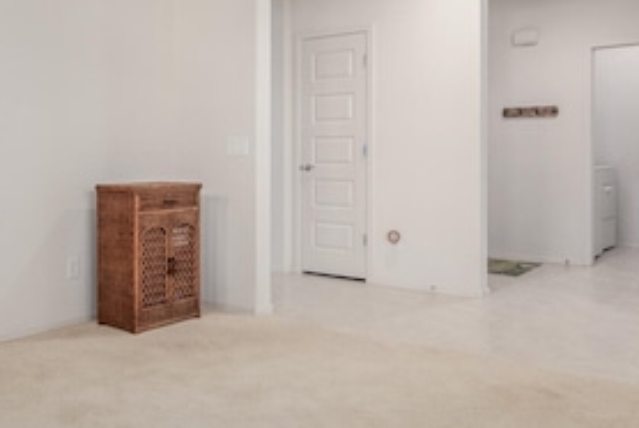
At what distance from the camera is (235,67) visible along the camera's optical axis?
14.5 feet

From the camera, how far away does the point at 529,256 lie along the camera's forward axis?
24.2 ft

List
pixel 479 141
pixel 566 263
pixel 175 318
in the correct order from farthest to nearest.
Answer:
pixel 566 263, pixel 479 141, pixel 175 318

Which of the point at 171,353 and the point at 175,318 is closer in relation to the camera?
the point at 171,353

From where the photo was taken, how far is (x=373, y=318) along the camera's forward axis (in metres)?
4.53

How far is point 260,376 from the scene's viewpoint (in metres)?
3.20

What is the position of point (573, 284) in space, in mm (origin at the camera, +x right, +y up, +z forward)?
(1951, -538, 6060)

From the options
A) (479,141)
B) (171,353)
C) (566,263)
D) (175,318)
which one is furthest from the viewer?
(566,263)

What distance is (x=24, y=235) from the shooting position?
359 centimetres

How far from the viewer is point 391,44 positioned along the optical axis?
562 cm

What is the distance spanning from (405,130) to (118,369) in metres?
3.28

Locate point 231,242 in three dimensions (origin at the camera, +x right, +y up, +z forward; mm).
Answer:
(-618, -189, 4517)

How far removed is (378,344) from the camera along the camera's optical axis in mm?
3901

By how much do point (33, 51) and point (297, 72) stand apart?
289 cm

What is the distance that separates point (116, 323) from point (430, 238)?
2681 millimetres

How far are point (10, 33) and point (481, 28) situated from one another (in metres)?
3.48

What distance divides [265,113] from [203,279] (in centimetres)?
123

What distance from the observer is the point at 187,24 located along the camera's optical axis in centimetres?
458

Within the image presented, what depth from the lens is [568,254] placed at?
7201 millimetres

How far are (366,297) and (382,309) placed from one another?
0.39 m

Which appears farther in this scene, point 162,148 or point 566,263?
point 566,263

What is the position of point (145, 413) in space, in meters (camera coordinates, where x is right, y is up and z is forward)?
(-0.70, -0.79, 2.64)
